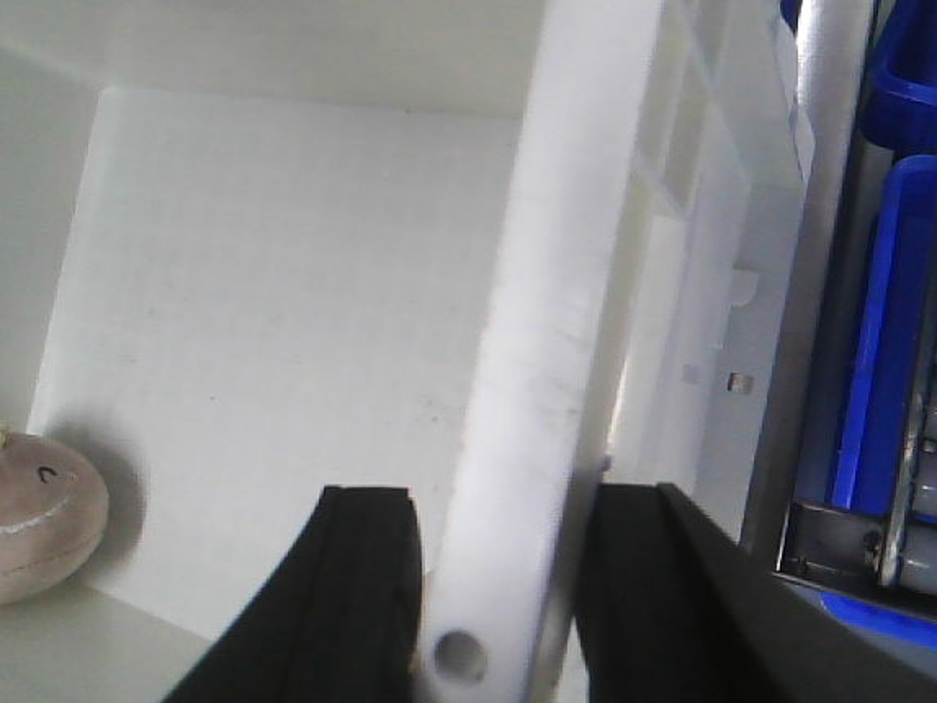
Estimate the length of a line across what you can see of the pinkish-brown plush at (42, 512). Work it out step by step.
True size ~ 7.1 cm
Opposite edges: (42, 437), (42, 592)
Apparent size = 592 - 437 = 155 px
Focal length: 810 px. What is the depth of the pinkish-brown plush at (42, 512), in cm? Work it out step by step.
Depth = focal length * true size / apparent size = 810 * 7.1 / 155 = 37.1 cm
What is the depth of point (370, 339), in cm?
38.0
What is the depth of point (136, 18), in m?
0.343
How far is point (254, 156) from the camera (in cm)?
41.3
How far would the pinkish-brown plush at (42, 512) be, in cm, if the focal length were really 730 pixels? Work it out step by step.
Depth = focal length * true size / apparent size = 730 * 7.1 / 155 = 33.4 cm
